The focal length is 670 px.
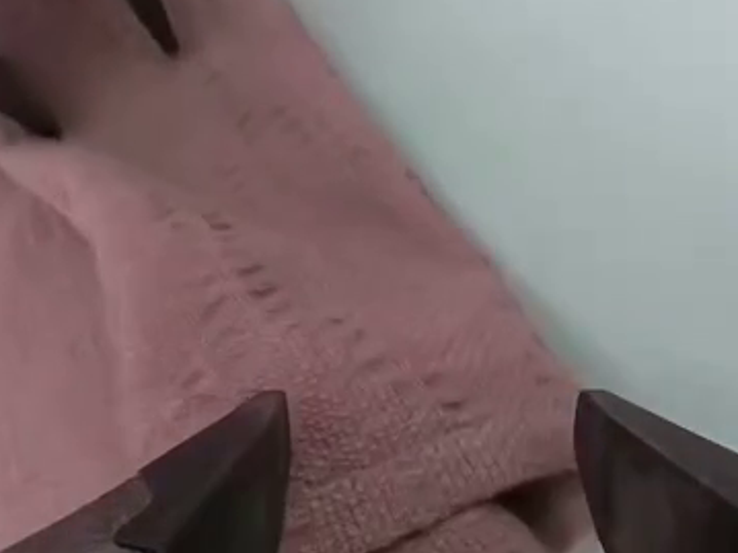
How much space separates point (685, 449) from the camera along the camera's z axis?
81 mm

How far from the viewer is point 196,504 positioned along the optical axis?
0.067m

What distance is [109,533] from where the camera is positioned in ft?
0.200

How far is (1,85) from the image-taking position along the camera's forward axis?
181 mm
